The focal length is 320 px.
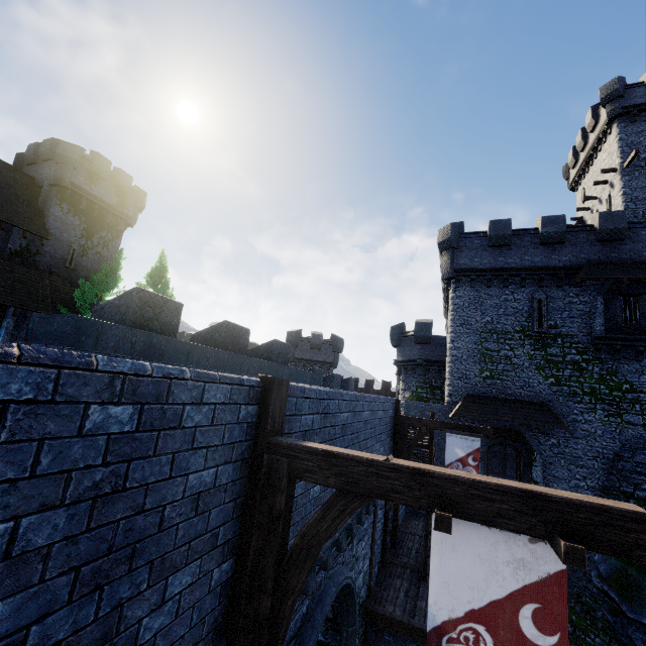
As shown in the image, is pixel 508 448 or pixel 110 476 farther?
pixel 508 448

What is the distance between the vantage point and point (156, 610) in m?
2.42

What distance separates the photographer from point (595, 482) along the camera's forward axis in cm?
1770

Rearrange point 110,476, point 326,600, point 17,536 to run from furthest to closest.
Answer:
1. point 326,600
2. point 110,476
3. point 17,536

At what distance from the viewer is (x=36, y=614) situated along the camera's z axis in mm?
1706

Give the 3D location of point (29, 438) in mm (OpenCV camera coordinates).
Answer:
(-1497, 590, 1649)

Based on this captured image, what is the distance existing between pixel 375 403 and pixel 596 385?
17072 mm

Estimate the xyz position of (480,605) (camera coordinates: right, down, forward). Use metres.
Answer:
(1.42, 2.54, 2.91)

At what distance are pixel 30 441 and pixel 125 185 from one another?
3621 cm

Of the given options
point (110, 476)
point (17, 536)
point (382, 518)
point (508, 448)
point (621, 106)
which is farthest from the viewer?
point (621, 106)

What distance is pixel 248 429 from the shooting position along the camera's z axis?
11.3 feet

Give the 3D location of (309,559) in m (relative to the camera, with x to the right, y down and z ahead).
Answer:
(-0.13, 2.24, 3.05)

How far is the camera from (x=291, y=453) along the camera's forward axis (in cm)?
334

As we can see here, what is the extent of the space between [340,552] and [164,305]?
24.1ft

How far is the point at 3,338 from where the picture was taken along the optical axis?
20828 millimetres

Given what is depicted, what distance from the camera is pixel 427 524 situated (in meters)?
13.1

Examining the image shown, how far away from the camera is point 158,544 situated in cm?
242

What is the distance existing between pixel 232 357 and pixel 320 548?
6517 millimetres

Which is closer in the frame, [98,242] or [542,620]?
[542,620]

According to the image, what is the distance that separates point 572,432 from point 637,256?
11.0 m

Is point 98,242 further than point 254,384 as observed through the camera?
Yes

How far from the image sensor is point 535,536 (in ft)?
8.16

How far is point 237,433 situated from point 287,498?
84 centimetres
